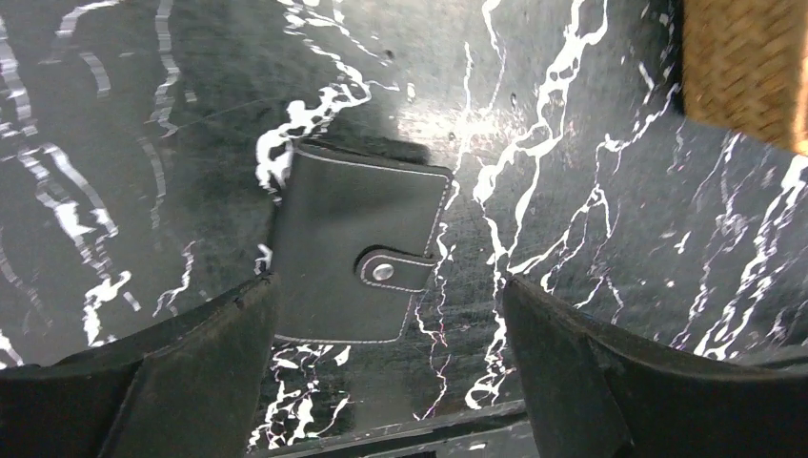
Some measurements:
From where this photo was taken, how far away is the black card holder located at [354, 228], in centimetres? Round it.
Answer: 19 cm
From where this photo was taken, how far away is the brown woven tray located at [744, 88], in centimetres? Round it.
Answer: 17 cm
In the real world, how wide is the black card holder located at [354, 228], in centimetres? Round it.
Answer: 8 cm
